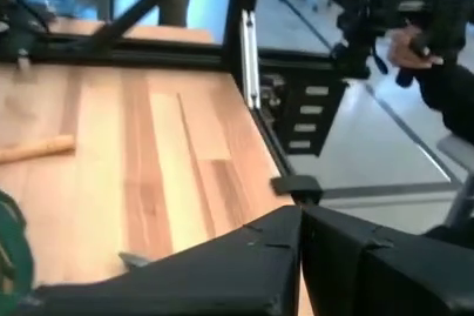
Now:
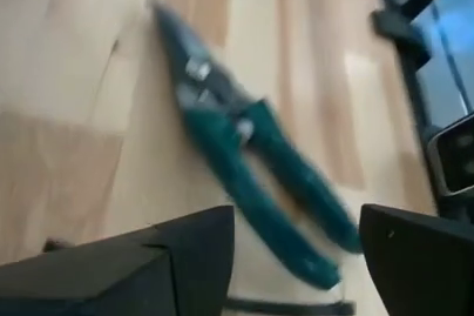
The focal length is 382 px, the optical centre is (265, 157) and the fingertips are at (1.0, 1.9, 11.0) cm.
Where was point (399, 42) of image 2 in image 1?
[295, 193]
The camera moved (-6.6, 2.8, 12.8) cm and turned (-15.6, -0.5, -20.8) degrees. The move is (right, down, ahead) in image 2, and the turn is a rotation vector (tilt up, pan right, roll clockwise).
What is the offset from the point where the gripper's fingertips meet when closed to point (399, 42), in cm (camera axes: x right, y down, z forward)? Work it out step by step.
In image 1: (295, 193)
Lens distortion: small
Without the rotation = (295, 193) rotated by (15.6, 0.5, 20.8) degrees = (303, 100)
Shift in x = 303 - 399 = -96 px
Pixels from centre = 303 - 265 = 38 px
Depth = (focal length · move right - pixels from centre · move ahead) / shift = (382 · (-6.6) - 38 · 12.8) / (-96) = (-2521.2 - 486.4) / (-96) = -3007.6 / (-96) = 31.3 cm
Right of the camera = (x - centre x) · depth / focal length = (399 - 265) · 31.3 / 382 = 11.0 cm
Down from the camera = (y - centre y) · depth / focal length = (42 - 157) · 31.3 / 382 = -9.4 cm
Offset = (right, down, depth) - fingertips = (11.0, -9.4, 31.3) - (1.0, 1.9, 11.0) = (10.0, -11.3, 20.3) cm
Between the fingers? no
